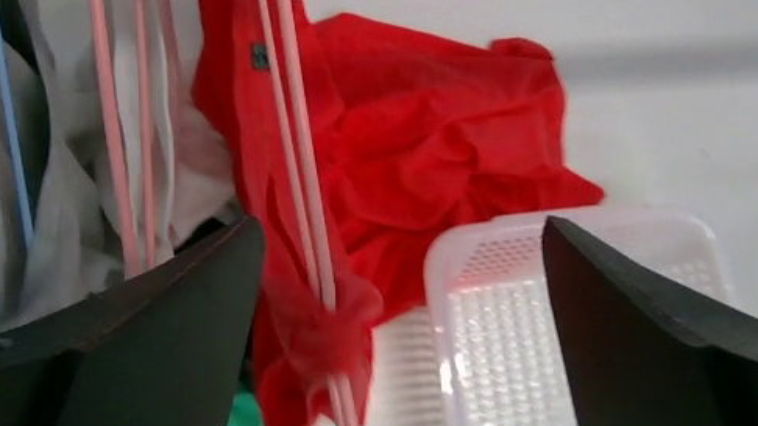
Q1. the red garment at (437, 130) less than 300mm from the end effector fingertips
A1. no

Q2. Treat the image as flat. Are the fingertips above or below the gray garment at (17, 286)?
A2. above

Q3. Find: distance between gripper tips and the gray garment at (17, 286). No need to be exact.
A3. ~160mm

